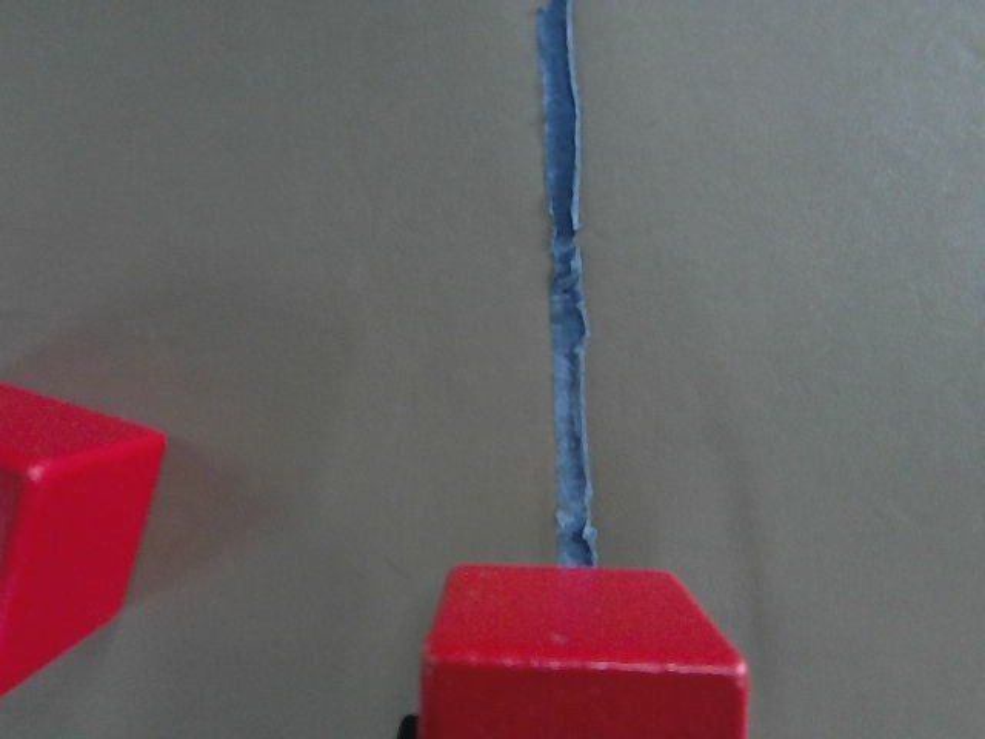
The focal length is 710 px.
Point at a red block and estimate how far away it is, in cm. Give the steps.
Location: (539, 653)
Opposite edges: (425, 652), (736, 652)
Size in the image = 736 - 425 = 311 px
Real size: about 5.0 cm
Distance = focal length * real size / size in the image = 710 * 5.0 / 311 = 11.4 cm
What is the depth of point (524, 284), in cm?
17.5
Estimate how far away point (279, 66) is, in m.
0.174
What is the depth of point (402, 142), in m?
0.174
